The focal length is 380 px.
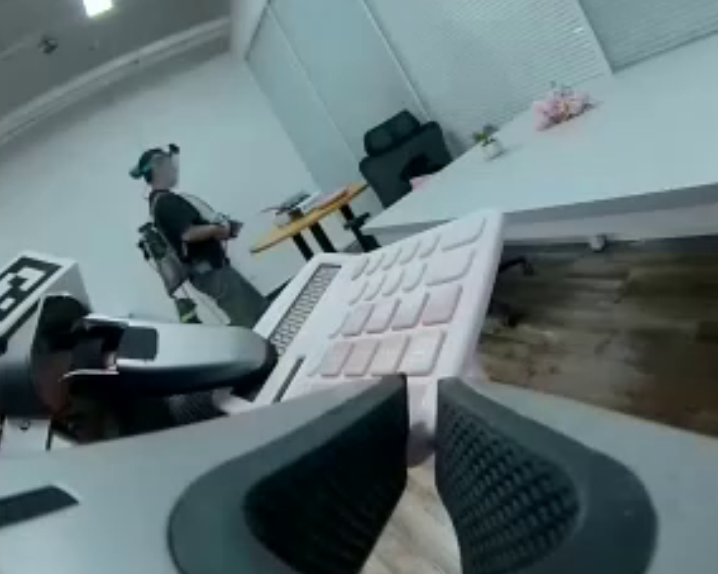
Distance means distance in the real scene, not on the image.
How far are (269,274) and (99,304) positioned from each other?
6.086 feet

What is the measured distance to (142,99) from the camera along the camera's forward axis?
366.8 cm

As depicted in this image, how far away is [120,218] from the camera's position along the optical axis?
12.496ft

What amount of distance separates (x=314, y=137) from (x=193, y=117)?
1486mm

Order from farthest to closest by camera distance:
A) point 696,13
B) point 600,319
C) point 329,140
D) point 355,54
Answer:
point 329,140 > point 355,54 > point 600,319 > point 696,13

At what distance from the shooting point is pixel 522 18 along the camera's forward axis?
4.082 ft

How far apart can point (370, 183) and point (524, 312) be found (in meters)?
1.15

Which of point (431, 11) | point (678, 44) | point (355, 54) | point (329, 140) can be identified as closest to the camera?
point (678, 44)

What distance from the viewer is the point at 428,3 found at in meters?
1.55

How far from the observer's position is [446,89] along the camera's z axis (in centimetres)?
186.2

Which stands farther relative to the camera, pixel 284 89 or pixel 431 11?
pixel 284 89

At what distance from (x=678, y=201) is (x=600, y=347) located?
1.02 m

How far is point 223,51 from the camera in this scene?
3782mm

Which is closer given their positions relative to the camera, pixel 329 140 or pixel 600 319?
pixel 600 319

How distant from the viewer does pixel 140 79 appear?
362.2 cm

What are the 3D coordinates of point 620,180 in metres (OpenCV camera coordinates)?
(0.384, -0.142, 0.467)

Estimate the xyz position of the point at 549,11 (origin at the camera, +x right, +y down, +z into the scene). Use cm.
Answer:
(74.8, -107.3, 113.1)

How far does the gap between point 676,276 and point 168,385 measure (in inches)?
64.65

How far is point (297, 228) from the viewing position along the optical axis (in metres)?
2.38

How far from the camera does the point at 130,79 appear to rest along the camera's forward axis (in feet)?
11.78

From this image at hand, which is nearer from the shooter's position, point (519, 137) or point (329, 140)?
point (519, 137)

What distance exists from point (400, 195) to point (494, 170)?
1177mm

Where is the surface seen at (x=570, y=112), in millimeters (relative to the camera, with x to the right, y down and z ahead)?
(593, -473, 891)
